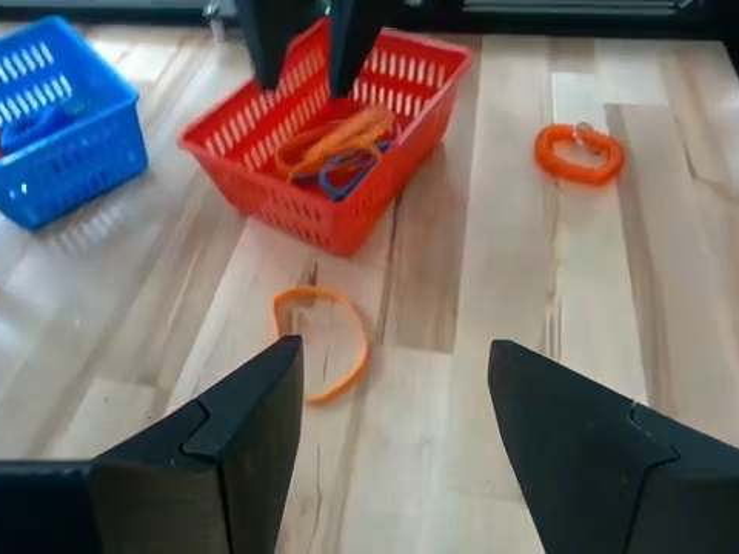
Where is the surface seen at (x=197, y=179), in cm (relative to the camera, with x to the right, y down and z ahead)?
(-11.6, -6.6, 33.3)

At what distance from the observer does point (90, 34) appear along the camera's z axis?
18.44 inches

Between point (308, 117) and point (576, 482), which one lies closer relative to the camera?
point (576, 482)

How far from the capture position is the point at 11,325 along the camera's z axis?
0.880 ft

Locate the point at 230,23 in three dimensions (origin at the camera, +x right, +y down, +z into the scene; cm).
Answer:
(-12.4, -22.6, 43.9)

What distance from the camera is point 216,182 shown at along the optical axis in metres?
0.285

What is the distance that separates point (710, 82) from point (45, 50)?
49.3 centimetres

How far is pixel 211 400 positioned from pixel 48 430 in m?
0.209

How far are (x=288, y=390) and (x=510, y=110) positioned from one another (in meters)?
0.325

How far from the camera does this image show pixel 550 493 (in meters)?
0.081

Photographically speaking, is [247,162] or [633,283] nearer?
[633,283]

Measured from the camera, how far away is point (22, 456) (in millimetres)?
224

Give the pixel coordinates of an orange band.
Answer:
[324, 339]

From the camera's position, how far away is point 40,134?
0.320 meters

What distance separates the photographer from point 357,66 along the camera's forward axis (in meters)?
0.247

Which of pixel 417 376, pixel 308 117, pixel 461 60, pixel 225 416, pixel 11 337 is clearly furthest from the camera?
pixel 308 117

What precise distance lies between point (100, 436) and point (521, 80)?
36.2 cm

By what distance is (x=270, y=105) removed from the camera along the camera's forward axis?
1.044 ft
